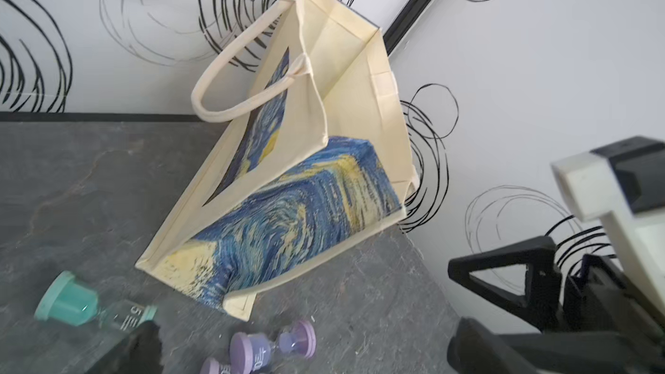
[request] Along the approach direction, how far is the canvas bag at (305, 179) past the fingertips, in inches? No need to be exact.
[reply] approximately 8 inches
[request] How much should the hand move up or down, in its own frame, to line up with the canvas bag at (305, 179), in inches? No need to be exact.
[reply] down 3 inches
